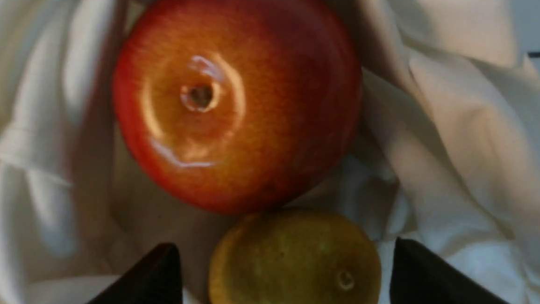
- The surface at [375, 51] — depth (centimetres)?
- Seen from the camera, the surface at [375, 51] lies at a depth of 14.6 cm.
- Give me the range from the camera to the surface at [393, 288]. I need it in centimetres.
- From the viewpoint of this photo, the surface at [393, 288] is 11.4 cm away.
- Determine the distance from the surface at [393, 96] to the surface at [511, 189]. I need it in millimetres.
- The distance separating the surface at [393, 96] and the surface at [511, 189] is roughly 52 mm.
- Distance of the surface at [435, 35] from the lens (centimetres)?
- From the lens, the surface at [435, 35] is about 15.3 cm away.
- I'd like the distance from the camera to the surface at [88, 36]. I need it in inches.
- Looking through the camera, the surface at [88, 36] is about 5.4 in away.
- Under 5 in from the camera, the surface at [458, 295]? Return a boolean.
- true
